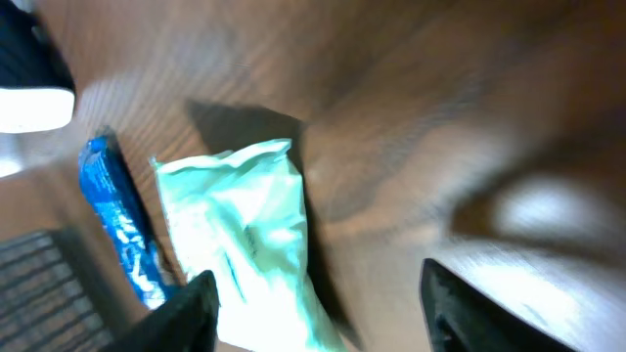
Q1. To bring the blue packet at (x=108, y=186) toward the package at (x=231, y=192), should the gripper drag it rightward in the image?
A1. Yes

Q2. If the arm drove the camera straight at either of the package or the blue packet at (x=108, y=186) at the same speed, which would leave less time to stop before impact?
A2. The package

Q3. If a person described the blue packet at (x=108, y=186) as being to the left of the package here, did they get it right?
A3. Yes

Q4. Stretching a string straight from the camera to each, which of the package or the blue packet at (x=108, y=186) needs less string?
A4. The package

